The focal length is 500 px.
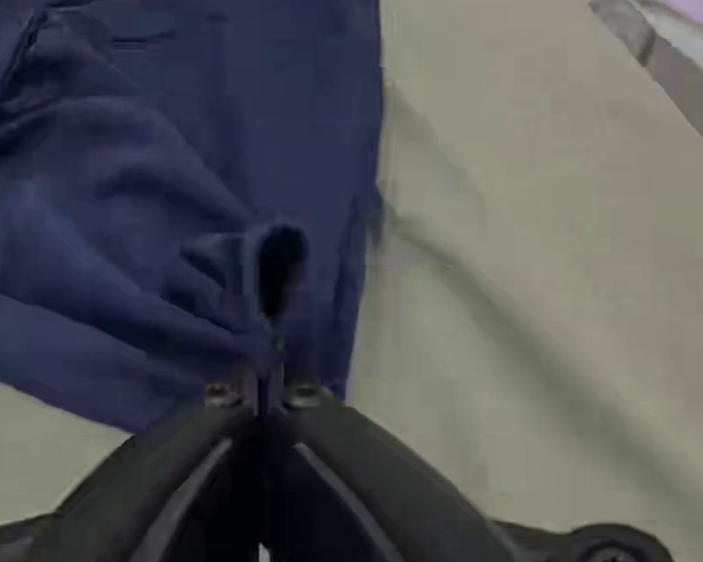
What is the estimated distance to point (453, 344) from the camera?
8.64 inches

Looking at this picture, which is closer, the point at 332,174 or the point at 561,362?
the point at 561,362

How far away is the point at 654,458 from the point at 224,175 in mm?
242

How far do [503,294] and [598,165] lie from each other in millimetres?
93

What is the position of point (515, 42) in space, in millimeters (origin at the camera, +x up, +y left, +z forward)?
(145, -111, 290)

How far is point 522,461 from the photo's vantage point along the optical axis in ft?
0.650

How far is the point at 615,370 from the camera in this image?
8.19 inches

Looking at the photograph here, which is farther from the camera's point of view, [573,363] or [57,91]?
[57,91]

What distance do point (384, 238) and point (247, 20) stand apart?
17.6 cm

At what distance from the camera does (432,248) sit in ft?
0.780

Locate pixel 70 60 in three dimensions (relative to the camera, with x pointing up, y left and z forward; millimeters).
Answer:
(136, 180, 265)

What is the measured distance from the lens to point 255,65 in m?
0.272

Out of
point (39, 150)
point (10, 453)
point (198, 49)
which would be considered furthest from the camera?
point (198, 49)

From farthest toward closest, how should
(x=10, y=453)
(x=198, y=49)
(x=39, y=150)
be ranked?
(x=198, y=49) > (x=39, y=150) > (x=10, y=453)

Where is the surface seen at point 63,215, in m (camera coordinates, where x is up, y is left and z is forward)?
(0.028, 0.142, 0.221)

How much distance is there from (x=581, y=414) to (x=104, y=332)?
0.204 meters

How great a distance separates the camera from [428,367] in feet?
0.710

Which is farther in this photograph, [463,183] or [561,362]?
[463,183]

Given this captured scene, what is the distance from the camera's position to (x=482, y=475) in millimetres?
197

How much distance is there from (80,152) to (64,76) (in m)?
0.073

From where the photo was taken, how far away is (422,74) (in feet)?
0.932

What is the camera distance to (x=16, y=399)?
213 millimetres
